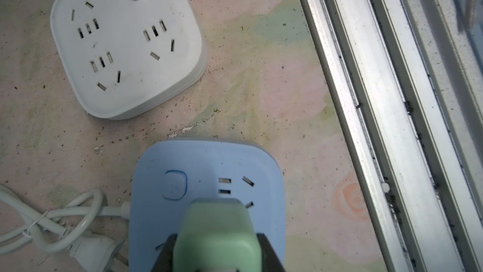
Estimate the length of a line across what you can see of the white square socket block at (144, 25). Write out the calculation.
True size ≈ 9.7 cm
Edge pixels: (63, 64), (189, 4)
Size in pixels = √((189 − 63)² + (64 − 4)²) = 140 px
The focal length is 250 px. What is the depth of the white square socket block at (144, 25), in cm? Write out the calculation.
Distance from the camera = focal length × true size ÷ size in pixels = 250 × 9.7 ÷ 140 = 17.3 cm
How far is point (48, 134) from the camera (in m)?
0.21
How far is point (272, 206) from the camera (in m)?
0.15
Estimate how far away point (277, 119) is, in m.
0.18
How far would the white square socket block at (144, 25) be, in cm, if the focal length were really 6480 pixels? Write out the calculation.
Distance from the camera = focal length × true size ÷ size in pixels = 6480 × 9.7 ÷ 140 = 449.0 cm
